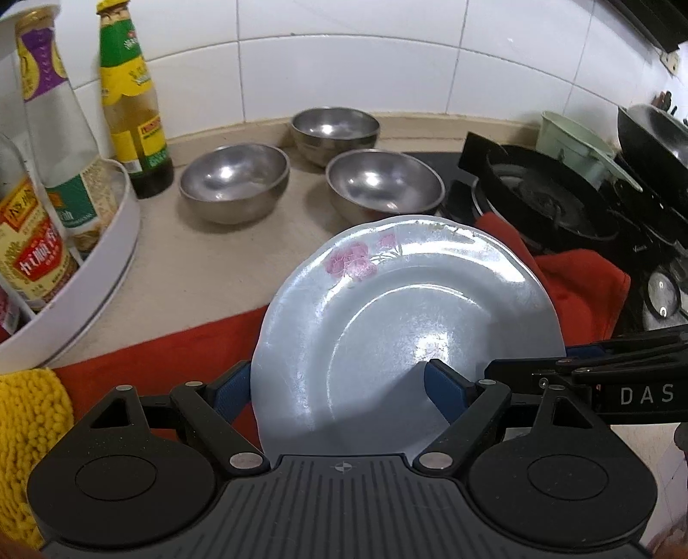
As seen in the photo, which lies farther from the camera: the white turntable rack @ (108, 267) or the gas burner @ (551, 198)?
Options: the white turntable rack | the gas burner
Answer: the gas burner
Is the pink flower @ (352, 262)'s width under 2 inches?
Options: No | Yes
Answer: Yes
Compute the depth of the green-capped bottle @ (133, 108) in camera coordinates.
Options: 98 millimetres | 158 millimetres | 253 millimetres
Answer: 253 millimetres
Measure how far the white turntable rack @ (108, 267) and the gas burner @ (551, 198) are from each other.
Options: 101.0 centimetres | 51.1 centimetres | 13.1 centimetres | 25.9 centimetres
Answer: 51.1 centimetres
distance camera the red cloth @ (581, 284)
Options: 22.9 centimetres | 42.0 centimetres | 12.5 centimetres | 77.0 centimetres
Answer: 22.9 centimetres
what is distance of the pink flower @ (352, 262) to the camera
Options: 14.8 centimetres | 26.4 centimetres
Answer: 14.8 centimetres
